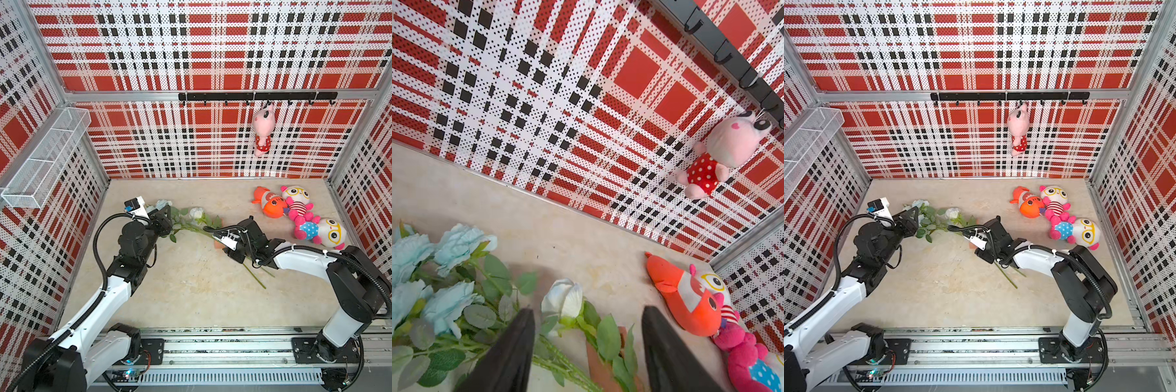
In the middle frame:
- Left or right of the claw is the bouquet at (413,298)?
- left
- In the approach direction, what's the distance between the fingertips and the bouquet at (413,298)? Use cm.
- 6.8 cm
